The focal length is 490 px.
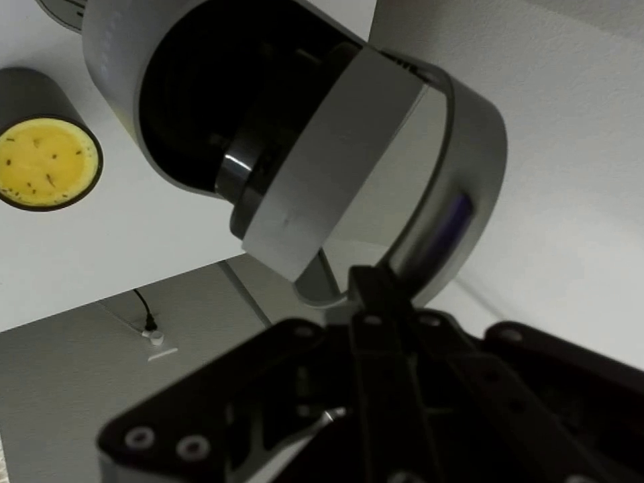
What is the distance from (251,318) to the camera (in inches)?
48.41

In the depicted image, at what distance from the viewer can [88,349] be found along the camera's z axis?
1056mm

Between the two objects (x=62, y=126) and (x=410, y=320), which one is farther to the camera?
(x=62, y=126)

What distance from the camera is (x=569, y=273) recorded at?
0.760m

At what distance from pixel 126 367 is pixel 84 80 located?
2.493 feet

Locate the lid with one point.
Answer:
(335, 168)

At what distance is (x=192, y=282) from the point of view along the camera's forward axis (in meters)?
1.233

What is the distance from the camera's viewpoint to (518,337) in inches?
4.80

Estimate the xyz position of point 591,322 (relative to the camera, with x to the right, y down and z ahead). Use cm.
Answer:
(39.7, 12.0, 75.8)

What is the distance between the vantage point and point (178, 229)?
0.653m

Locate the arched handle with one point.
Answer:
(472, 155)

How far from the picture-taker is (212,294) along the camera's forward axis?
1.234 metres

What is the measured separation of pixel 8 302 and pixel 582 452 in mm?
647

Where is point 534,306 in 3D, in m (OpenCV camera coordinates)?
(0.346, 0.107, 0.829)

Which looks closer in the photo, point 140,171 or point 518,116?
point 140,171

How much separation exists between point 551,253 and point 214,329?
2.477 ft

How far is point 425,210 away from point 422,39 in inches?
30.11

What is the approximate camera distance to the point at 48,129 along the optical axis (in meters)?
0.379

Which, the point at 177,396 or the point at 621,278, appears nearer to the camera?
the point at 177,396
